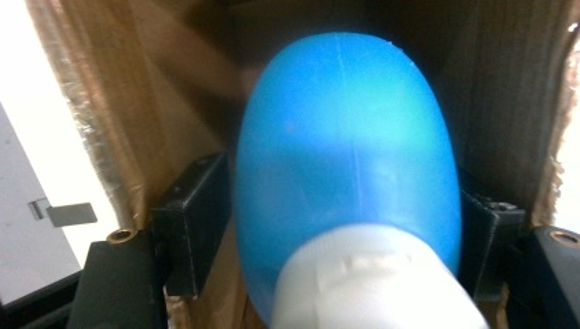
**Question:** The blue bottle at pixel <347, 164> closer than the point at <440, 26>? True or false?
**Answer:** true

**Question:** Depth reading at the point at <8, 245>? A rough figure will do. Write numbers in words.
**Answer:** thirty-two centimetres

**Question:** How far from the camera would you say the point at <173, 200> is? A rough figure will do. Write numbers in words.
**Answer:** seven centimetres

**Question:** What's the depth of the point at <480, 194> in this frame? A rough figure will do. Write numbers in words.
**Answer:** seven centimetres

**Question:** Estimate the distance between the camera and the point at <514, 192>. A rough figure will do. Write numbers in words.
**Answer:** six centimetres

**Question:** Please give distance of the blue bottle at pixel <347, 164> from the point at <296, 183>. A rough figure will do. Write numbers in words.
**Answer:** one centimetre

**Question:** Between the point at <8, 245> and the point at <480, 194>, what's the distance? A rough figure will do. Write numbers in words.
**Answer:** forty-three centimetres

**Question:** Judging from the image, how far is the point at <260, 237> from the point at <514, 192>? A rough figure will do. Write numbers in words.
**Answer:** six centimetres

